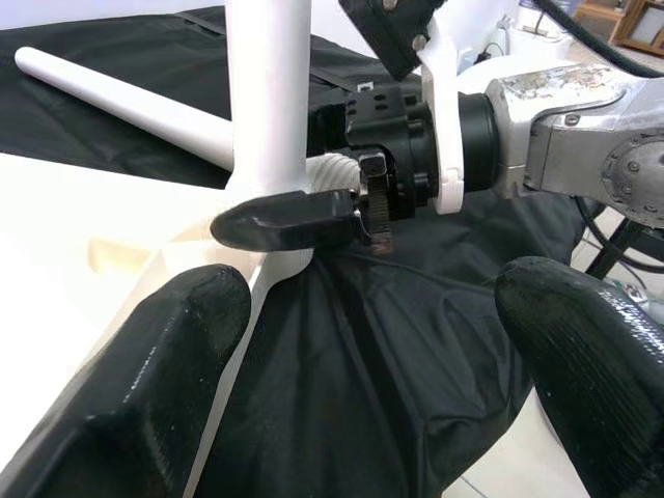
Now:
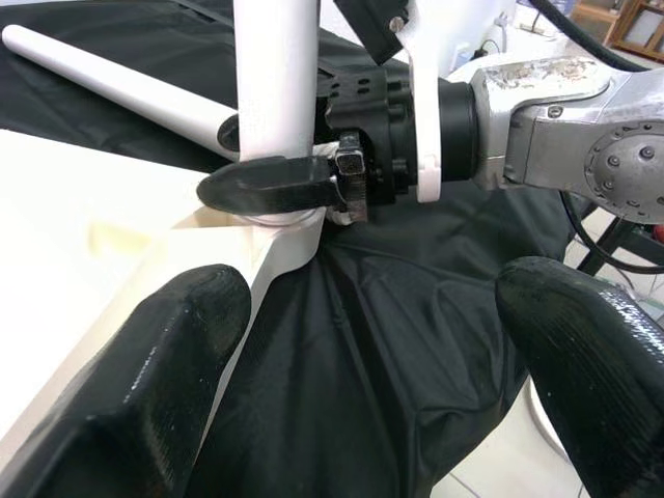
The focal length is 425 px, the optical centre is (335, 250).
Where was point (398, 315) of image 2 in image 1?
[405, 325]
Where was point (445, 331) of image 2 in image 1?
[452, 340]
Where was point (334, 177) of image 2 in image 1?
moved
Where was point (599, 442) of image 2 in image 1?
on the gripper
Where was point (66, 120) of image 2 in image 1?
[77, 138]
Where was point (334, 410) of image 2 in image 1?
[342, 420]
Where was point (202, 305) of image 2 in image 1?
on the gripper
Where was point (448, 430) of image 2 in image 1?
[456, 438]
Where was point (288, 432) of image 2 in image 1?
[298, 443]
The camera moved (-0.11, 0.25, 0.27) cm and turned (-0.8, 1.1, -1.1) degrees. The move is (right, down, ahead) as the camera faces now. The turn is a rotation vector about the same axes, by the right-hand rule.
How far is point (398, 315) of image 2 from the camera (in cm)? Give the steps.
Same point in image 1: (405, 325)
Lens distortion: small
Corrected for the turn = (405, 325) rotated by (0.8, -1.1, 1.1) degrees = (395, 320)
Shift in y = 320 − 315 = 5 px, too small to triangulate
Depth by eye ≈ 18.9 cm
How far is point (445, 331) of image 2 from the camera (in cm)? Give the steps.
Same point in image 1: (452, 340)
Lens distortion: small
Corrected for the turn = (452, 340) rotated by (0.8, -1.1, 1.1) degrees = (441, 336)
Shift in y = 336 − 331 = 5 px, too small to triangulate
Depth by eye ≈ 19.1 cm
